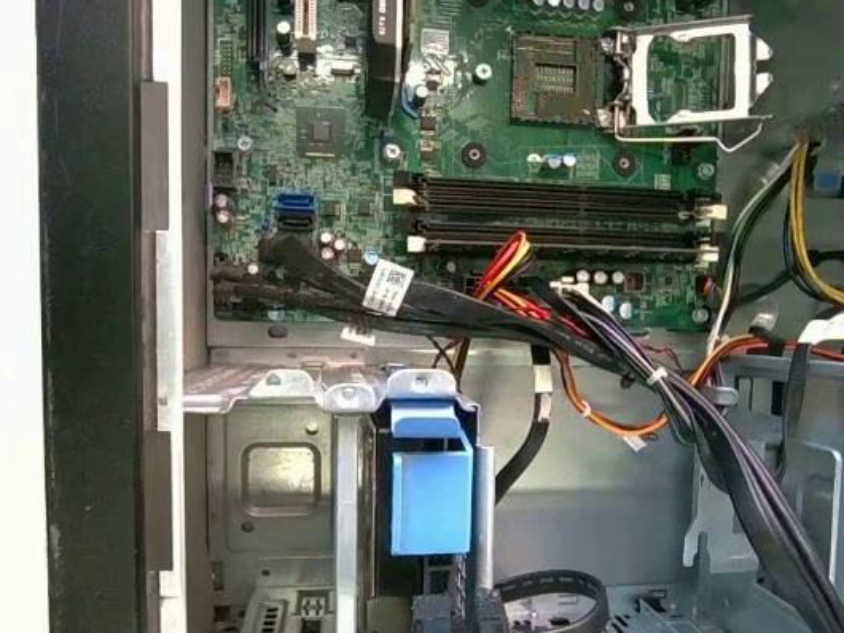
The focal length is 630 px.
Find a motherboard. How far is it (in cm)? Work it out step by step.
Position in the image: (408, 120)
Opposite edges: (211, 142), (715, 152)
Size in the image = sqrt((715 - 211)^2 + (152 - 142)^2) = 504 px
Real size ≈ 24.1 cm
Distance from the camera = focal length * real size / size in the image = 630 * 24.1 / 504 = 30.1 cm
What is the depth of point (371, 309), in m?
0.23
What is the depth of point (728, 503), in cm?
28.0
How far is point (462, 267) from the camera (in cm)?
29.6
